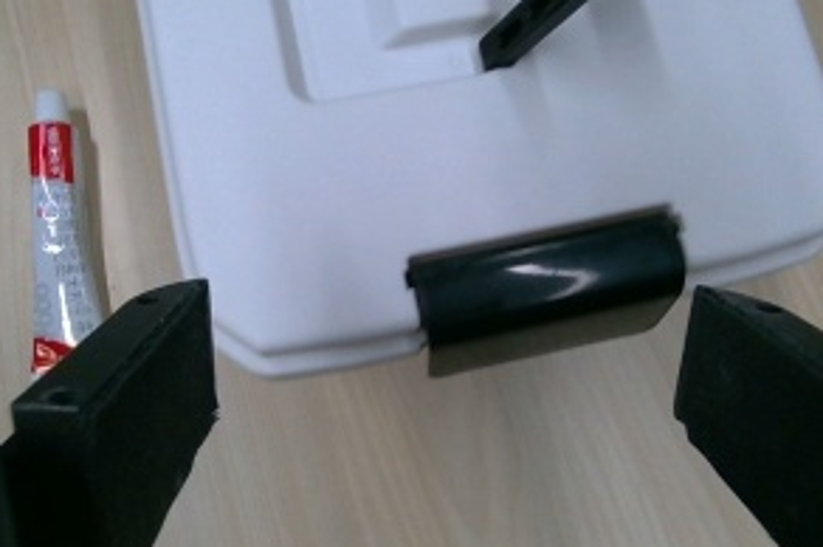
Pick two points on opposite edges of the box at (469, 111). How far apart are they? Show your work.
Physical size ≈ 17.2 cm
Endpoints: (166, 160), (814, 57)
Apparent size = √((814 - 166)² + (160 - 57)²) = 656 px
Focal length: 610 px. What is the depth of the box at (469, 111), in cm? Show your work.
Distance = focal length · physical size / apparent size = 610 · 17.2 / 656 = 16.0 cm
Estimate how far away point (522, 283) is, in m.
0.150
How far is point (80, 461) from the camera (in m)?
0.063
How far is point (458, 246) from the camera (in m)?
0.150
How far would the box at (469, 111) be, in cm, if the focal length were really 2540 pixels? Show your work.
Distance = focal length · physical size / apparent size = 2540 · 17.2 / 656 = 66.6 cm
